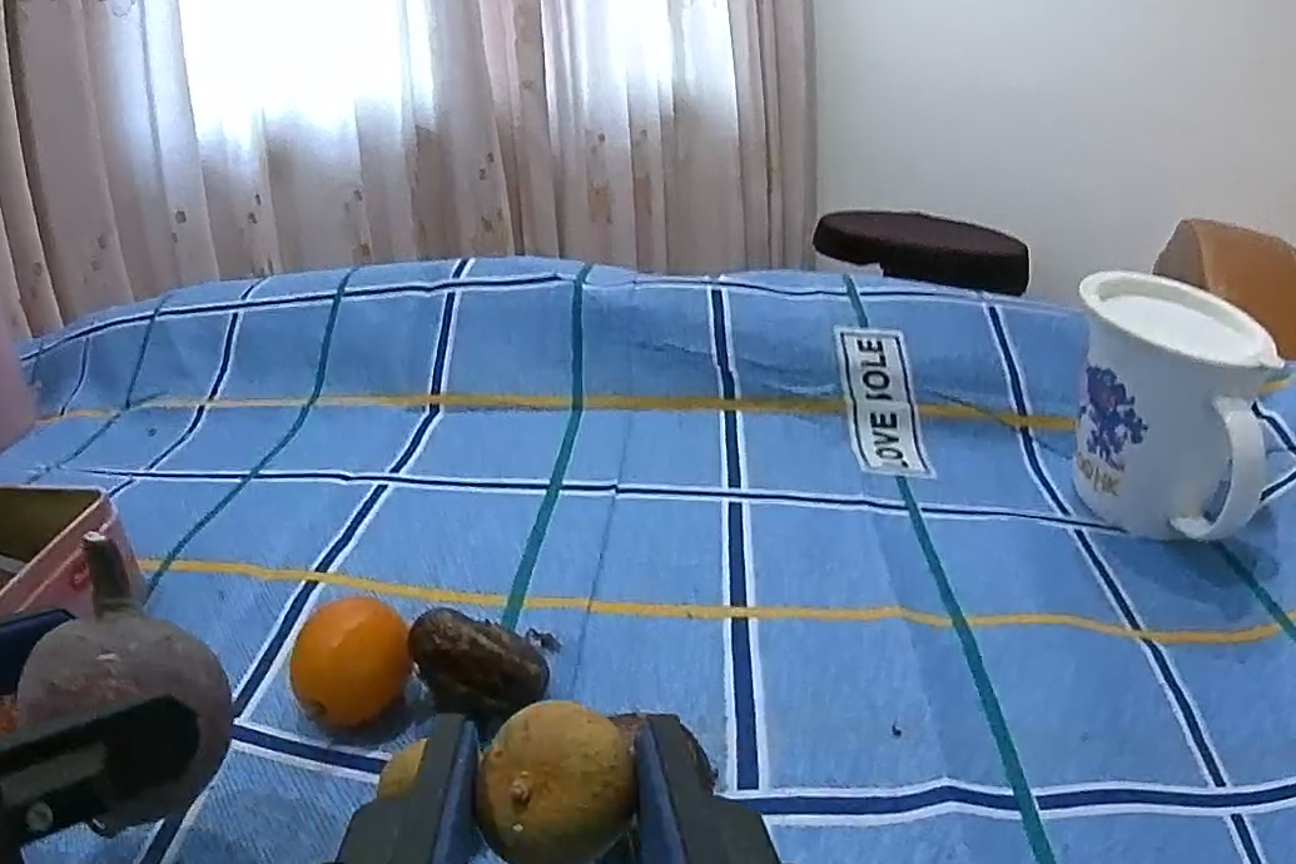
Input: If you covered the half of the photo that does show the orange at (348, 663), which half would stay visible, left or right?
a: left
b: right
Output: b
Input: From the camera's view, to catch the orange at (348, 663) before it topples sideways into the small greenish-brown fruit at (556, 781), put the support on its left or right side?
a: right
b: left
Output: a
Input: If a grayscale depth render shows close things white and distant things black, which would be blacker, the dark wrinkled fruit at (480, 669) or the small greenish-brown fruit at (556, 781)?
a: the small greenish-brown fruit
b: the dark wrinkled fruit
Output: b
